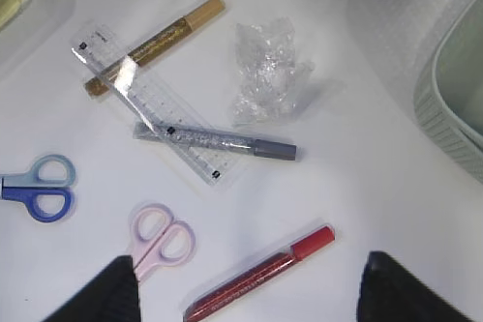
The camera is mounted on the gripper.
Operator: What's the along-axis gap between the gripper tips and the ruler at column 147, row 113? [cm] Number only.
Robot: 26.9
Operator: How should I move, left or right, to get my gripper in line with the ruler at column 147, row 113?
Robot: left
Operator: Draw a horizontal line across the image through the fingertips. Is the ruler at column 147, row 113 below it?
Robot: no
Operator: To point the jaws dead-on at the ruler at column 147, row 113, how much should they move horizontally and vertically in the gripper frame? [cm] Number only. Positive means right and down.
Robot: -7.5, 4.6
